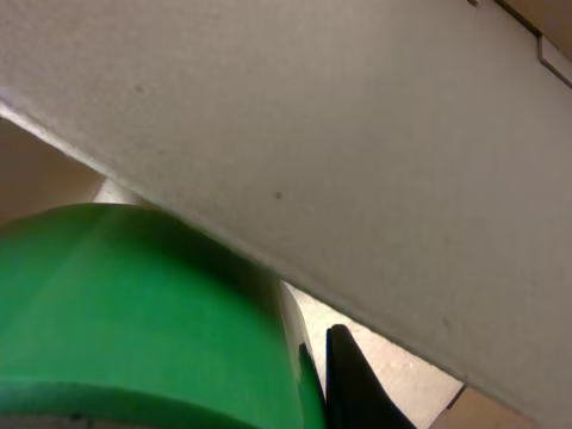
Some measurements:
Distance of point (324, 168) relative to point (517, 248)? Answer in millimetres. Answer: I'd say 49 mm.
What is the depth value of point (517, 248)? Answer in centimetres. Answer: About 8.1 cm.
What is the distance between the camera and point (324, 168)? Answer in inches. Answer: It's roughly 2.7 in from the lens.
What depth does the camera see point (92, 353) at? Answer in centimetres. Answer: Depth: 4.9 cm.
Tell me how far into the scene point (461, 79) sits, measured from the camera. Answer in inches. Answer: I'd estimate 3.9 in.
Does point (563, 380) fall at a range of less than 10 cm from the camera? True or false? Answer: True.
